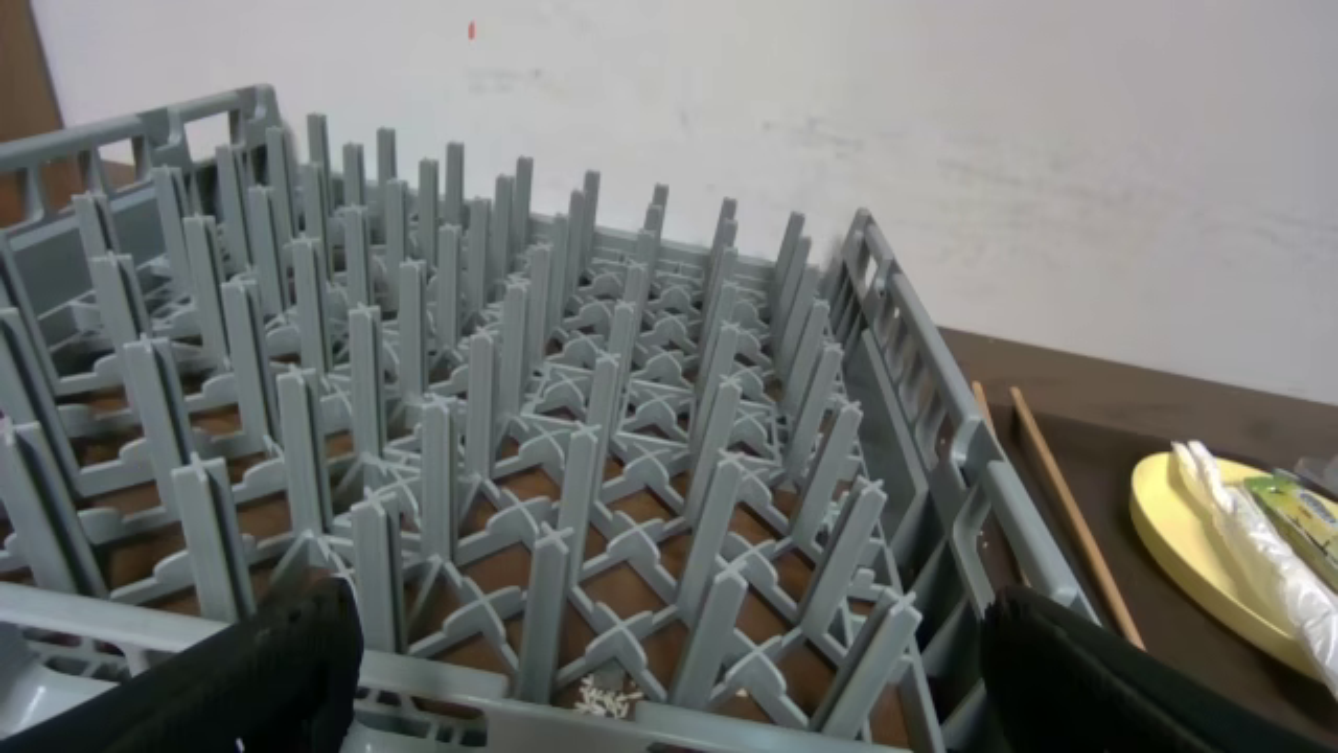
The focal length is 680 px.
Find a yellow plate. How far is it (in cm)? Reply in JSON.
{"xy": [1173, 523], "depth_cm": 40.9}
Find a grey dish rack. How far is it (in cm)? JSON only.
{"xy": [490, 337], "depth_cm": 28.5}
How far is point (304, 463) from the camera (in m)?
0.260
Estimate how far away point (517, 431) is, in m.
0.363
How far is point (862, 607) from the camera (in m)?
0.310
